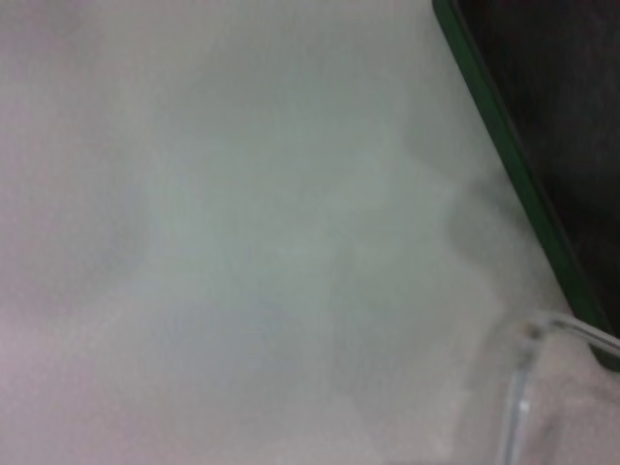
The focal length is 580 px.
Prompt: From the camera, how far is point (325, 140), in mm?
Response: 229

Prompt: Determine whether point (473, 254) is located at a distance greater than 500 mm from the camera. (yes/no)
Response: no

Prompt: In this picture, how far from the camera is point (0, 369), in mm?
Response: 212

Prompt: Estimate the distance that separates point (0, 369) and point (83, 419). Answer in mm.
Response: 36

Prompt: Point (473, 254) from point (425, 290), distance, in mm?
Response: 23

